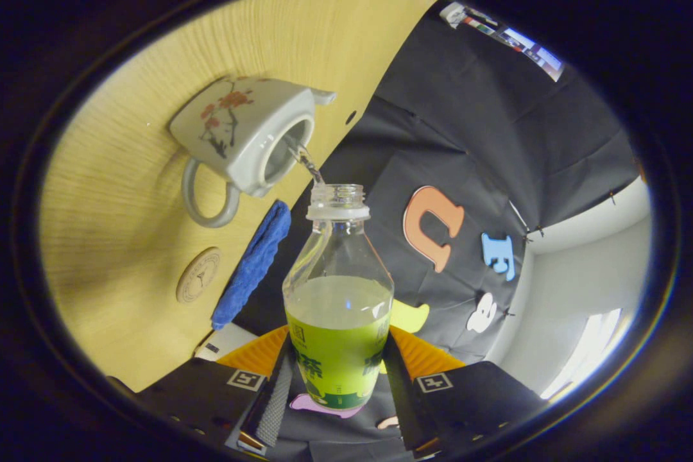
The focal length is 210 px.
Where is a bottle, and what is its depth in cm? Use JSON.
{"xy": [337, 286], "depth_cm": 9.4}
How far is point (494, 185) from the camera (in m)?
0.749
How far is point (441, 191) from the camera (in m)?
0.721
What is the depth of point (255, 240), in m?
0.368
